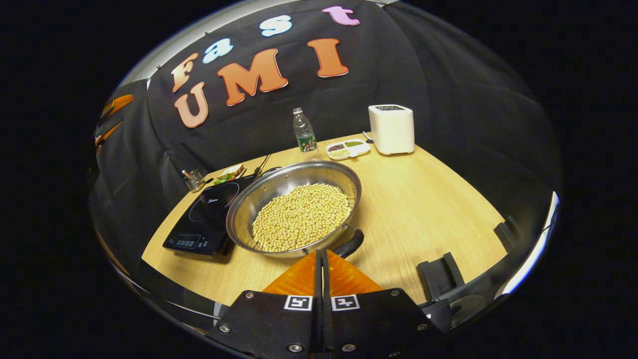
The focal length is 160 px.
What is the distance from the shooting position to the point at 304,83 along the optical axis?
2.207 ft

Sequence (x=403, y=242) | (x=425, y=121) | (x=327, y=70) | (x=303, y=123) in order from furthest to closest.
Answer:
(x=425, y=121), (x=327, y=70), (x=303, y=123), (x=403, y=242)

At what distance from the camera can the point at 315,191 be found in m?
0.382

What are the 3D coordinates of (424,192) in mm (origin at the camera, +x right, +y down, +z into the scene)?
(234, 23, 302)

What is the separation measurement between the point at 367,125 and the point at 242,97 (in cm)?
70.0

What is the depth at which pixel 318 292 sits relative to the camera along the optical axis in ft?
0.255

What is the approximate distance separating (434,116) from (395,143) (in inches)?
22.81

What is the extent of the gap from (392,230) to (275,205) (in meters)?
0.266

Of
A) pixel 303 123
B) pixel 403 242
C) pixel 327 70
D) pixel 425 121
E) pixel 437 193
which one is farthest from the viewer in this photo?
pixel 425 121

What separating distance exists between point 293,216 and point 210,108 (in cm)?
86.8

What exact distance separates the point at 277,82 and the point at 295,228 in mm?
784

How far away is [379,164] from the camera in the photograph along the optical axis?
18.14 inches

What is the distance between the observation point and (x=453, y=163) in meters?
0.696

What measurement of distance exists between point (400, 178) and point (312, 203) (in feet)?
0.756

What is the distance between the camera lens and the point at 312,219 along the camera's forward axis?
310 mm

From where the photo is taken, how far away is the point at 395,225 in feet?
0.850

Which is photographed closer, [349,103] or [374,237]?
[374,237]

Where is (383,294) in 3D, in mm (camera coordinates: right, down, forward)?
(34, 68, 61)

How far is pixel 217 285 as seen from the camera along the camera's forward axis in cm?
20.5

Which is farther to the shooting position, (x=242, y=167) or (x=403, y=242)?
(x=242, y=167)

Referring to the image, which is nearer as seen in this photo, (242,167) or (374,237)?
(374,237)

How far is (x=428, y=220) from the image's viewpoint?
0.240 m

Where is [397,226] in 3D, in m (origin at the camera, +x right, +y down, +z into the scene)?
(0.140, 0.086, 0.256)
